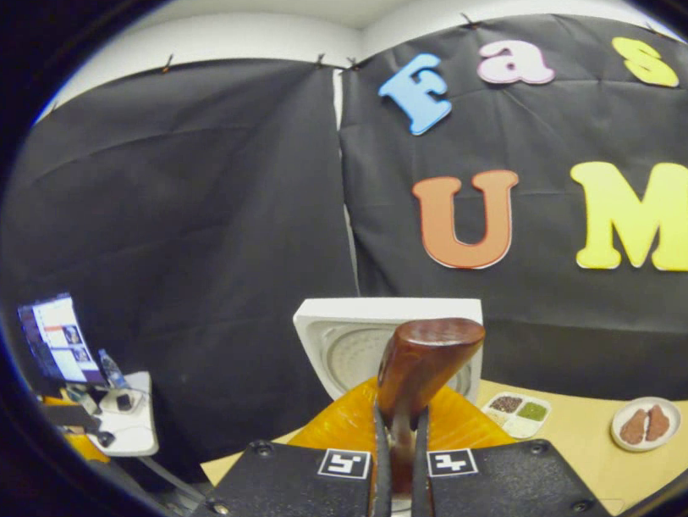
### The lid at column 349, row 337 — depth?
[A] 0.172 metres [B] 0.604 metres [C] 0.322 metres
C

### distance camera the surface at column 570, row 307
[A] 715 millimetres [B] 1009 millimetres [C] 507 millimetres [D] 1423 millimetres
C

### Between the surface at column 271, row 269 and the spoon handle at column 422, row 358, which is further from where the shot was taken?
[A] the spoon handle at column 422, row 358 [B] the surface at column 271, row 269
B

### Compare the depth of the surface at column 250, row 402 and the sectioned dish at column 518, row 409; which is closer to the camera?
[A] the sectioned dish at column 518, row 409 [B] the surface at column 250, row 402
A

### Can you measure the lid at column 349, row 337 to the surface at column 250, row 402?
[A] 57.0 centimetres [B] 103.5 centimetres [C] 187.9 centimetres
B

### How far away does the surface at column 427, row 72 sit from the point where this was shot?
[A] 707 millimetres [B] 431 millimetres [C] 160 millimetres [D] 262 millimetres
A

